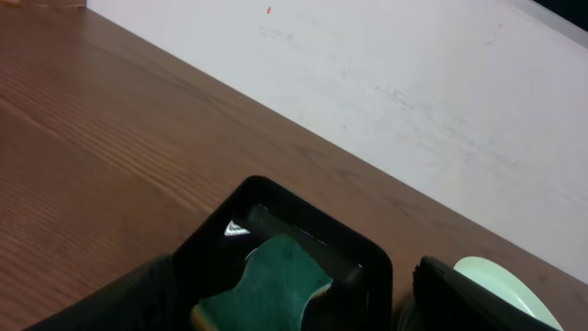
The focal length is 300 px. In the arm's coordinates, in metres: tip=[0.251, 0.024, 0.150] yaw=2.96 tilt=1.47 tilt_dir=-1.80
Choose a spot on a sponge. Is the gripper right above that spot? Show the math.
Sponge: at (271, 281)
Spot straight below the gripper: below the image
Gap right in the image ≈ 0.044 m
Gap up in the image ≈ 0.099 m
Image right, in the arm's axes = (cos(yaw), sin(yaw)) = (cos(2.96), sin(2.96)) = (-0.984, 0.181)
Image up, in the arm's axes = (-sin(yaw), cos(yaw)) = (-0.181, -0.984)
Move = gap right × image right + gap up × image up = 0.044 × (-0.984, 0.181) + 0.099 × (-0.181, -0.984) = (-0.061, -0.089) m
Goal = tip + move = (0.251, 0.024) + (-0.061, -0.089) = (0.190, -0.065) m
Distance to move = √((-0.061)² + (-0.089)²) = 0.108 m
Lined up (within 0.02 m)? 0.108 ≥ 0.02, so no
